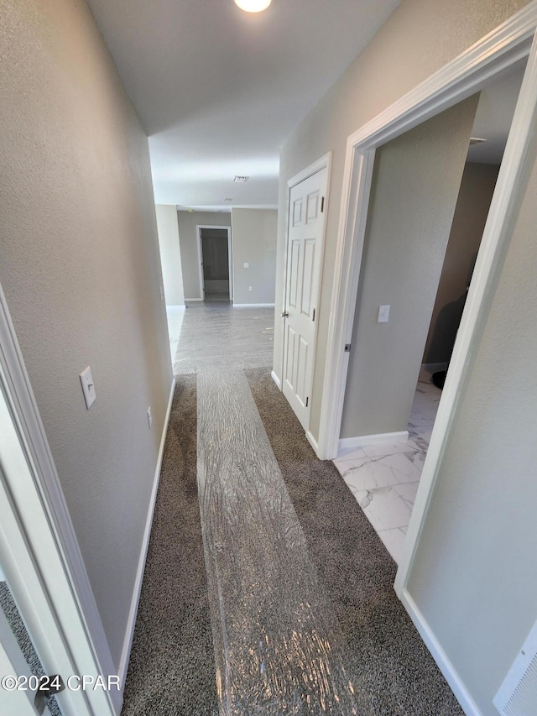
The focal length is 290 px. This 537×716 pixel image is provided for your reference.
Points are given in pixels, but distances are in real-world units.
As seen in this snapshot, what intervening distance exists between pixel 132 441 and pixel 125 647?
78 centimetres

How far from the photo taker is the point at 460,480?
1001 millimetres

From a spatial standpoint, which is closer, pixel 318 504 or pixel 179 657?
pixel 179 657

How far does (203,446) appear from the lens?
2.34 meters

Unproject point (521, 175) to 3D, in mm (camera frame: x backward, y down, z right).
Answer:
(-740, -464, 645)

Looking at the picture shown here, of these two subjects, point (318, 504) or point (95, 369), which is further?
point (318, 504)

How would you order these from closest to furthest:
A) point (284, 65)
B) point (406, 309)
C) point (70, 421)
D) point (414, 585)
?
point (70, 421)
point (414, 585)
point (284, 65)
point (406, 309)

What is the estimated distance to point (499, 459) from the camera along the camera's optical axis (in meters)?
0.86

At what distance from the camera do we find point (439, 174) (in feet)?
5.72

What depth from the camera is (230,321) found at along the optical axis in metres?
6.24

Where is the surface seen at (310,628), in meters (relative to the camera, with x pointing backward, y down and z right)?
(-1.22, 1.13, 0.17)

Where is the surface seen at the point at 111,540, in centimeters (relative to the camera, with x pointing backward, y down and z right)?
(-106, 67, -58)

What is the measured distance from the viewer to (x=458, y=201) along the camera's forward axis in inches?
128

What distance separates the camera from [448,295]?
11.9 feet

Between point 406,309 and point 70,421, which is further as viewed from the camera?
point 406,309

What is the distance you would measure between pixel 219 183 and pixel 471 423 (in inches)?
180

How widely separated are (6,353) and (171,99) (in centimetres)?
208

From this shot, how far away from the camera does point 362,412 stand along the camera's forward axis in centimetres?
226

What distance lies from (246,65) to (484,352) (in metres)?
1.77

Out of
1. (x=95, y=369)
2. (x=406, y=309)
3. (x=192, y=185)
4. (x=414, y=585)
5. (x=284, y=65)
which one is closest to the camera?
(x=95, y=369)

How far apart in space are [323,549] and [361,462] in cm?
80

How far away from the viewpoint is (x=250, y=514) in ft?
5.73

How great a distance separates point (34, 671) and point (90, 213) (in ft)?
5.40
